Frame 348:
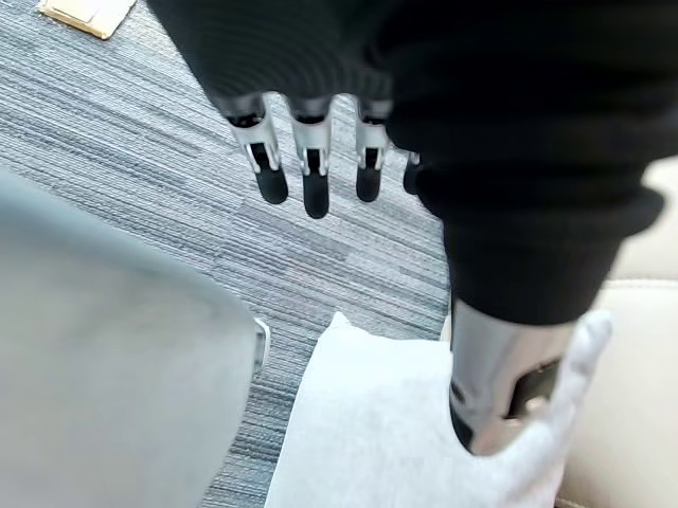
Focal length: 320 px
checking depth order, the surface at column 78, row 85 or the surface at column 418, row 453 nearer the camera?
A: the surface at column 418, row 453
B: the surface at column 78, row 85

A

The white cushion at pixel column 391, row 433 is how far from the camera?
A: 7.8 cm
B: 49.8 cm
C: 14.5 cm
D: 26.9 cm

D

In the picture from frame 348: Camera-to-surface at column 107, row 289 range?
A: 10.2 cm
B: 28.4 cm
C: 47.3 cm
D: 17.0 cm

D

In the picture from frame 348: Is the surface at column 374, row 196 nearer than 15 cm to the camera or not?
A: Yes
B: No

B

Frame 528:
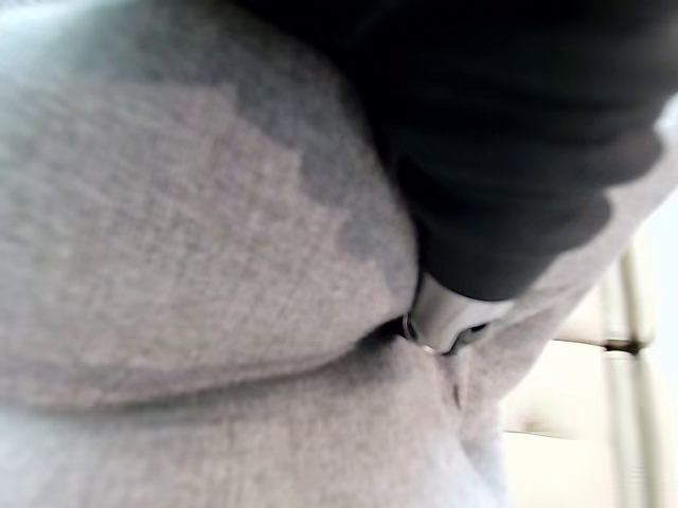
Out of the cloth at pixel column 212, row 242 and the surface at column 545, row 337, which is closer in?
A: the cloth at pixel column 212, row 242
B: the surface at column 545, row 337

A

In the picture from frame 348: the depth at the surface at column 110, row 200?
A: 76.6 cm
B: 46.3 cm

B

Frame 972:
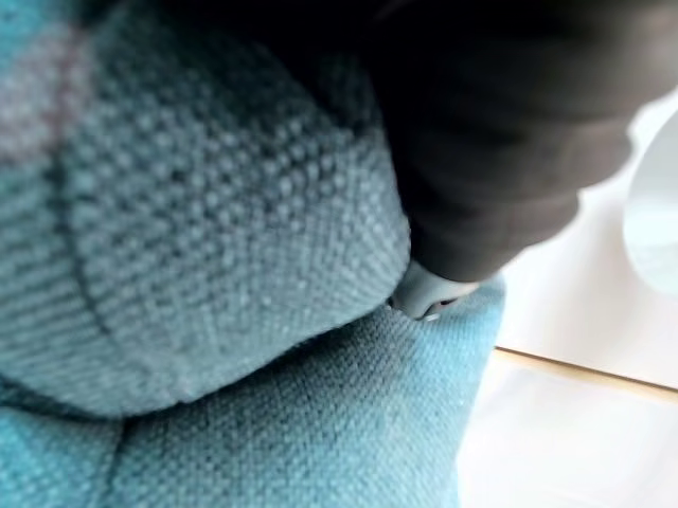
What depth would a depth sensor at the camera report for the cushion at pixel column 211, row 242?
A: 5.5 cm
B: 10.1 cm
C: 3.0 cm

A

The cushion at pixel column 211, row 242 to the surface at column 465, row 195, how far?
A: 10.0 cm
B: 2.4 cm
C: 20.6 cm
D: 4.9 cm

D

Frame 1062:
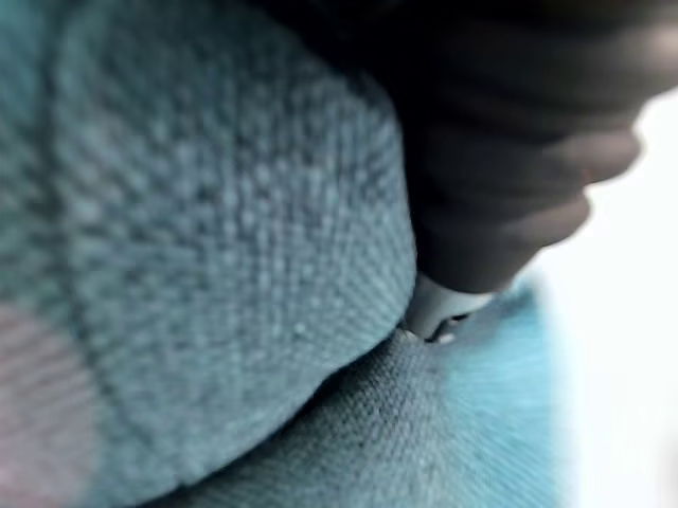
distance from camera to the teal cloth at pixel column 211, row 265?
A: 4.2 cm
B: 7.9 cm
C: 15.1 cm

A

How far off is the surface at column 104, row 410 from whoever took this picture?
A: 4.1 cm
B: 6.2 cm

A

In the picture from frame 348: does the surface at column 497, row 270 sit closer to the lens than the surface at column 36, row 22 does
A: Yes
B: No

A

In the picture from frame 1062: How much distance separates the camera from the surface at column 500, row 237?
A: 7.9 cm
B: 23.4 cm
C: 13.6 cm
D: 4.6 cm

A

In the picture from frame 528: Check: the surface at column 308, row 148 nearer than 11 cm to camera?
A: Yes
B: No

A

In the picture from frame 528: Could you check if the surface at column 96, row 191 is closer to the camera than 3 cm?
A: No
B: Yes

A

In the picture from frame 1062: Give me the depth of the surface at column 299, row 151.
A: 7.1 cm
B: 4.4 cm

B

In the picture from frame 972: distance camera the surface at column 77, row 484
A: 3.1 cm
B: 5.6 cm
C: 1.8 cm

B

